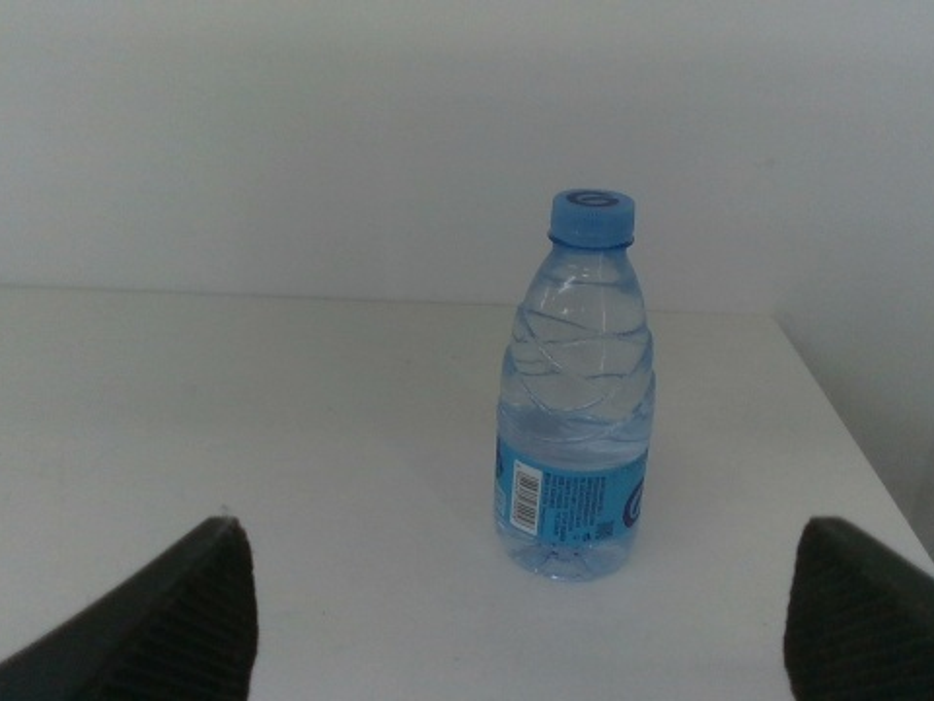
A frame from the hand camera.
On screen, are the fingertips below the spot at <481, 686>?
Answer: No.
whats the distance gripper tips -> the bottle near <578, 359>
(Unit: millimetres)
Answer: 230 millimetres.
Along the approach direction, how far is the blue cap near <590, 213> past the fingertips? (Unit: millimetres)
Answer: 224 millimetres more.
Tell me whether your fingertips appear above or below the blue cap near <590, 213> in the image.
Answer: The fingertips appear below the blue cap near <590, 213> in the image.
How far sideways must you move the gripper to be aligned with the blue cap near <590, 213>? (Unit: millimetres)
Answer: Probably 36 millimetres to the right.
